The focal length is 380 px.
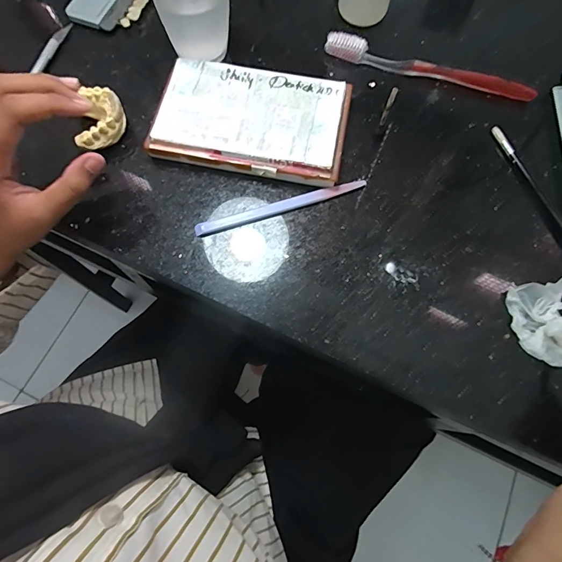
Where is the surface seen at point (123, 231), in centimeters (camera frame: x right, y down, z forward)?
(-12.2, -3.8, 29.5)

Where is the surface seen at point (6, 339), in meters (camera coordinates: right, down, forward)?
(-0.238, 0.051, 0.330)

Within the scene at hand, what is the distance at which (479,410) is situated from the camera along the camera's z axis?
10.18 inches

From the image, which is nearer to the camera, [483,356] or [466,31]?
[483,356]

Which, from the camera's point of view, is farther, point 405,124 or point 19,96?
point 405,124

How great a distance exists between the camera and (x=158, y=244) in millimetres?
293

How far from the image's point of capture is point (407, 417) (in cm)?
41.9

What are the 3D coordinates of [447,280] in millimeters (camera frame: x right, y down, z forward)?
(125, 0, 286)

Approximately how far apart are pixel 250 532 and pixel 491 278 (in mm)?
253

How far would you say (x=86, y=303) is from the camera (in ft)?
3.400

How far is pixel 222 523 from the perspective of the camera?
9.37 inches

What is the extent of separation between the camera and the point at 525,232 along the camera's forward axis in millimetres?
299

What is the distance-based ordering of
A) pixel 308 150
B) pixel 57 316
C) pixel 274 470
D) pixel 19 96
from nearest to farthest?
pixel 19 96
pixel 308 150
pixel 274 470
pixel 57 316

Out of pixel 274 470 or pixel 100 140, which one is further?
pixel 274 470

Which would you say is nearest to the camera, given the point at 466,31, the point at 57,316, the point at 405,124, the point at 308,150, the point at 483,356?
the point at 483,356

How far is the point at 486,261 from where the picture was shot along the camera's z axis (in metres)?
0.290

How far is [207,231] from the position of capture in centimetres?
29.3

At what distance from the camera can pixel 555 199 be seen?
30.8 cm

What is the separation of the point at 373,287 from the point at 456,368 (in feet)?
0.262

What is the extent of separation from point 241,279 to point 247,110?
138mm

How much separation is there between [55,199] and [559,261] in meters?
0.362

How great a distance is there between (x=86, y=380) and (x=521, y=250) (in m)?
0.459
